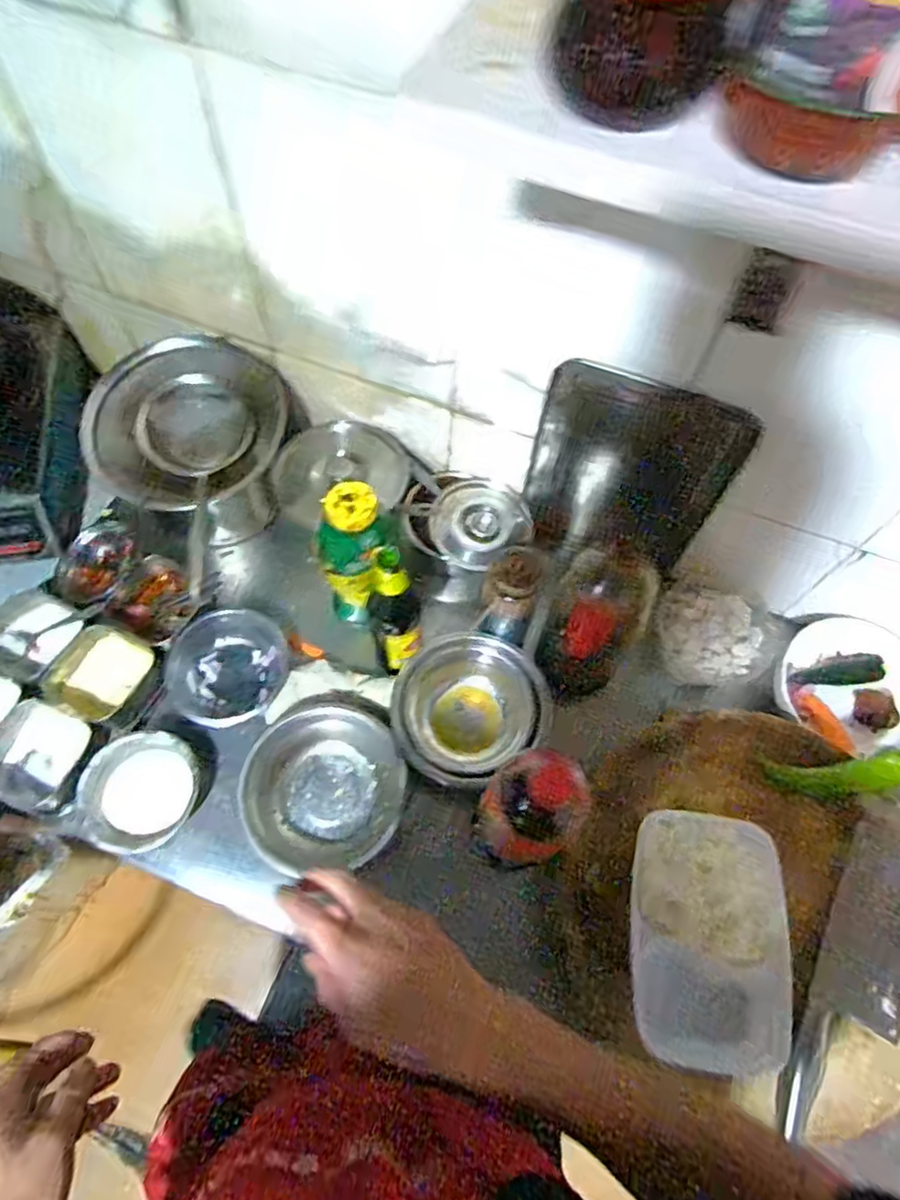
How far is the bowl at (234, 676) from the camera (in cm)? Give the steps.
Endpoints: (162, 668), (290, 668)
Real size ≈ 16.2 cm
Size in pixels = 290 - 162 = 128 px
Focal length ≈ 650 px
Depth = focal length * real size / size in pixels = 650 * 16.2 / 128 = 82.3 cm
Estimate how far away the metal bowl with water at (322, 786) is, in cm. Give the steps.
Endpoints: (322, 697), (322, 867)
Real size ≈ 19.8 cm
Size in pixels = 867 - 697 = 170 px
Depth = focal length * real size / size in pixels = 650 * 19.8 / 170 = 75.7 cm
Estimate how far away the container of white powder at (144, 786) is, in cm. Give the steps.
Endpoints: (75, 793), (199, 793)
Real size ≈ 14.3 cm
Size in pixels = 199 - 75 = 124 px
Depth = focal length * real size / size in pixels = 650 * 14.3 / 124 = 75.0 cm
